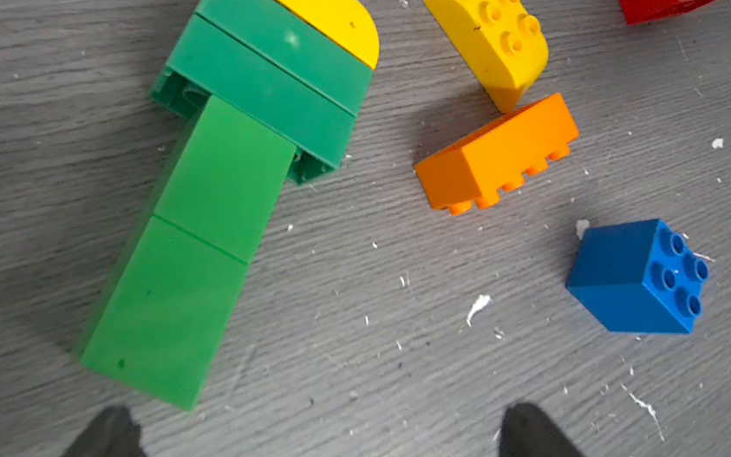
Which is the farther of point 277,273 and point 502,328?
point 502,328

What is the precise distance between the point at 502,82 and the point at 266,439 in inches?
6.58

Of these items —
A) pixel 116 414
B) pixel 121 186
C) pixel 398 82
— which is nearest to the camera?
pixel 116 414

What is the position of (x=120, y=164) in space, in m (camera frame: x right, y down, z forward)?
(-0.080, -0.020, 0.183)

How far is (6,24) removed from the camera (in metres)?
0.167

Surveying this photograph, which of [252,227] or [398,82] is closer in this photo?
[252,227]

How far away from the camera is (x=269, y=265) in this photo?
206 millimetres

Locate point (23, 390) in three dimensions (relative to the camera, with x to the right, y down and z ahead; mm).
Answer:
(-95, 41, 164)

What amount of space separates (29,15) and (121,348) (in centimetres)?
10.6

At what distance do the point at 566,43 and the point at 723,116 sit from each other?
13.0cm

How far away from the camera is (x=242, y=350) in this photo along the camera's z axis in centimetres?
19.8

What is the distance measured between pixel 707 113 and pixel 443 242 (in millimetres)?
217

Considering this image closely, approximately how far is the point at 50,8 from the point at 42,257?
76mm

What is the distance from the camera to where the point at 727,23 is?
1.293 ft

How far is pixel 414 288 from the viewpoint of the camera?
23.6 cm

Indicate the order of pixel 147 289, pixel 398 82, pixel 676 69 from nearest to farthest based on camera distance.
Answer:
pixel 147 289 < pixel 398 82 < pixel 676 69

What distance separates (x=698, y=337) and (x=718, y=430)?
0.039 metres

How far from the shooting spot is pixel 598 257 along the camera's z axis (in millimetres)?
275

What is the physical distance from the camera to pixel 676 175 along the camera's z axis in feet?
1.103

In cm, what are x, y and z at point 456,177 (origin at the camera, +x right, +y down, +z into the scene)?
(3.4, -2.0, 22.5)

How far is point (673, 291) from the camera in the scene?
259 millimetres

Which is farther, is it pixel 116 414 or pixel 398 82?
pixel 398 82

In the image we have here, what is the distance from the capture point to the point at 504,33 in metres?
0.256
